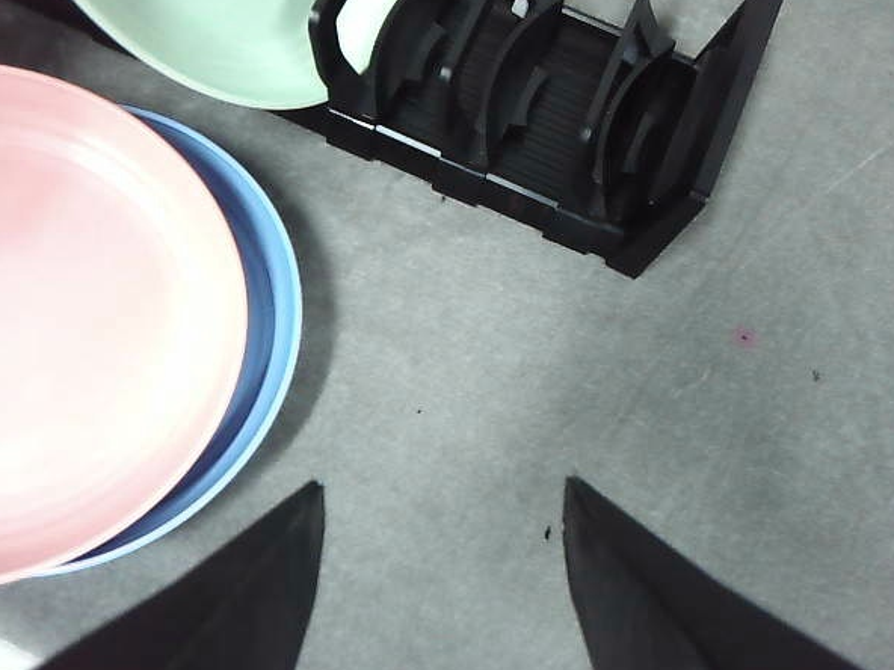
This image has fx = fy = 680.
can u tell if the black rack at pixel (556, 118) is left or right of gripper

right

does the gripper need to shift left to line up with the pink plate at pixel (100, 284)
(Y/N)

Y

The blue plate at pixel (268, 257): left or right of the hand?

left

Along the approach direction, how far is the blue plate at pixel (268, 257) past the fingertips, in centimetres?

approx. 18.3 centimetres

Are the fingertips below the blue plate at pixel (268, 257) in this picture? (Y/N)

Y

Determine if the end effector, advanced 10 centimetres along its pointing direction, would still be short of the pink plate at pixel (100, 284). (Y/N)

Y

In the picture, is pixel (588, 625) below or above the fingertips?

below

